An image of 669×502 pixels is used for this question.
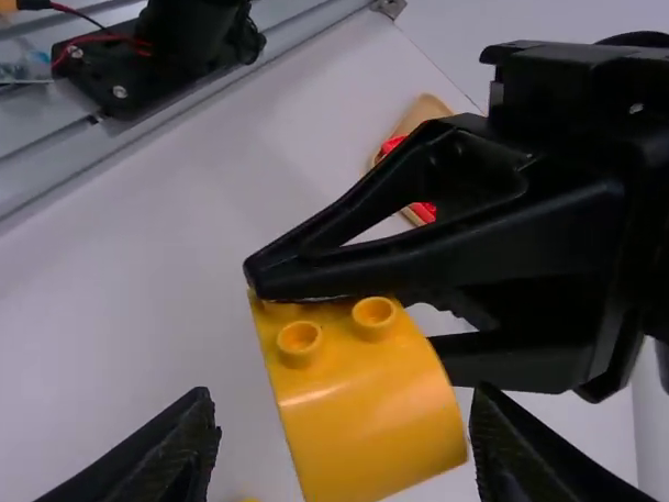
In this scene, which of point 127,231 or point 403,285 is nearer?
point 403,285

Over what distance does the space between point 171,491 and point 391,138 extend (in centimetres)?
52.0

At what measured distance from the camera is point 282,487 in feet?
0.97

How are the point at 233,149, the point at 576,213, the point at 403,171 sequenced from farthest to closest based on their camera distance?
the point at 233,149
the point at 403,171
the point at 576,213

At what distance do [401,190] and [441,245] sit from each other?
1.46 inches

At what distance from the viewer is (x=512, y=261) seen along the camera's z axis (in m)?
0.09

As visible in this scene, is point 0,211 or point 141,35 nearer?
point 0,211

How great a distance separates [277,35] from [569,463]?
0.51 meters

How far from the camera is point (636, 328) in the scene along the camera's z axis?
0.12 m

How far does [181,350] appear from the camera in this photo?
303 millimetres

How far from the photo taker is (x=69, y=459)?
243 mm

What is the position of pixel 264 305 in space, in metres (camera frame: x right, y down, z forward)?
(-0.016, 0.013, 0.100)

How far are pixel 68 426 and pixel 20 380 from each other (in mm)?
38

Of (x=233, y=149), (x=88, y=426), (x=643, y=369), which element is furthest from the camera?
(x=643, y=369)

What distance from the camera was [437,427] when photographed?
0.257 ft

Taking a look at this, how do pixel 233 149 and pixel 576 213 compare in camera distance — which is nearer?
pixel 576 213

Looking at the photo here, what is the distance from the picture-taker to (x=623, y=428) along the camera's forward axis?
0.55 metres

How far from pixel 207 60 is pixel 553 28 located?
553mm

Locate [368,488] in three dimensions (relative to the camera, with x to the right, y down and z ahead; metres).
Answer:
(0.006, 0.042, 0.076)

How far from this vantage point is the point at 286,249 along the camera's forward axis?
0.10 meters

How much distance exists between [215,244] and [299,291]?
279mm

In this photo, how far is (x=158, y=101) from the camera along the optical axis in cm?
33.4

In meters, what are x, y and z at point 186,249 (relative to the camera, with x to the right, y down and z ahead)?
(-0.117, -0.001, 0.340)
